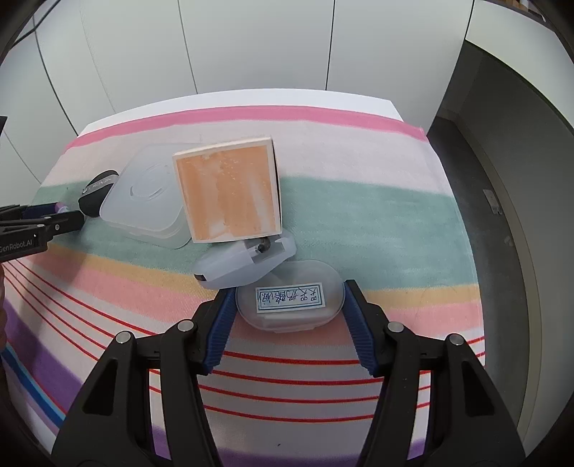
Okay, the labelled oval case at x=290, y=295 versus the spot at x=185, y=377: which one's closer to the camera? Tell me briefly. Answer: the spot at x=185, y=377
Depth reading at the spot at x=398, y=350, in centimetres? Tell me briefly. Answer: 6.0 cm or so.
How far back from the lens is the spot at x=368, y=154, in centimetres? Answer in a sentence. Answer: It's about 18.8 cm away.
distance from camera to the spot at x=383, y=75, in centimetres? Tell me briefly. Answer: Roughly 55.5 cm from the viewpoint.
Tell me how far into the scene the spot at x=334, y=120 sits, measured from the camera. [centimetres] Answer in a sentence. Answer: The camera is 21.4 cm from the spot at x=334, y=120.
